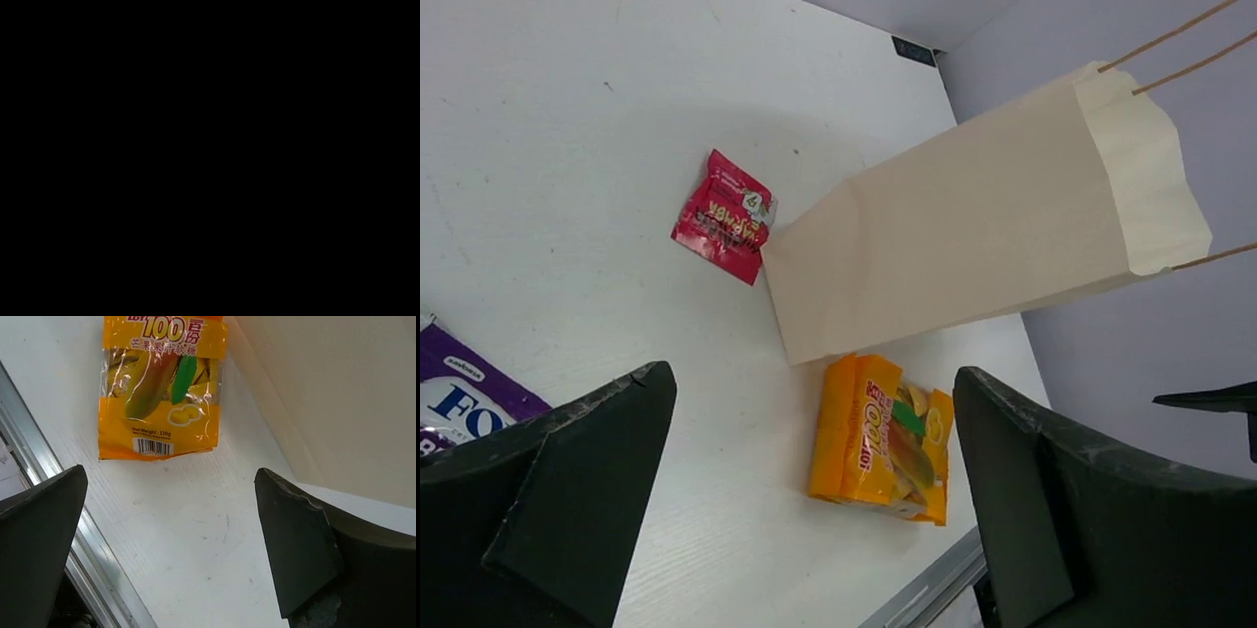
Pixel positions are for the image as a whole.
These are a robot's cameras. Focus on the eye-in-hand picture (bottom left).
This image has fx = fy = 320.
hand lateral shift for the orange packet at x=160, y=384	left 1.9 centimeters
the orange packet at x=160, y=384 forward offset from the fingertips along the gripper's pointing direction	17.2 centimeters
